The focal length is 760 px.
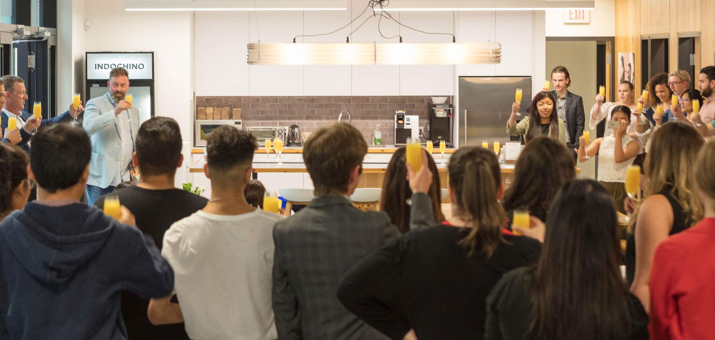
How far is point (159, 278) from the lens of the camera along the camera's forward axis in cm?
198

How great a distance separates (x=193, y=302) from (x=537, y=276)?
1.07 metres

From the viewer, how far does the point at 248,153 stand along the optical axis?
243 centimetres

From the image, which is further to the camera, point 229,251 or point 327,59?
point 327,59

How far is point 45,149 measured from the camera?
1.99 metres

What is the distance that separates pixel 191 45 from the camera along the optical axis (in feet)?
31.4

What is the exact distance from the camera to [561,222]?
1799 millimetres

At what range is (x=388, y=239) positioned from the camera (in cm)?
228

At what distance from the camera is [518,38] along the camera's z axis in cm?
987

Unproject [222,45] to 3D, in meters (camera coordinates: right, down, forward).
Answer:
(-1.73, -1.61, 9.70)

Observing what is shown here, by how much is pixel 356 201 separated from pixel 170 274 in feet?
13.4

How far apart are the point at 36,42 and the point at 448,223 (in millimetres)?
8011

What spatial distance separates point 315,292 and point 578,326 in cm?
79

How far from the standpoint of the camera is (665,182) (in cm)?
257

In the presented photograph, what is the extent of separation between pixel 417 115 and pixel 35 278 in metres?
8.58

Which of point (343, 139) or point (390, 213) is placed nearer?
point (343, 139)

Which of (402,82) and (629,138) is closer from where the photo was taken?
(629,138)

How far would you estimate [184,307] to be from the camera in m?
2.35

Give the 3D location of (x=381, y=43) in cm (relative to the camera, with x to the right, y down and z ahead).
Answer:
(25, -135, 812)

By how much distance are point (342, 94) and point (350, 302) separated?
26.0ft

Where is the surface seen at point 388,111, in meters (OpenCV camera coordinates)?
(0.41, -0.80, 10.34)

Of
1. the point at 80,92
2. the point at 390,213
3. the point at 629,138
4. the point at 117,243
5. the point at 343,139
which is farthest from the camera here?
the point at 80,92

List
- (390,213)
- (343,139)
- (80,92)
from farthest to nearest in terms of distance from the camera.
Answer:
1. (80,92)
2. (390,213)
3. (343,139)
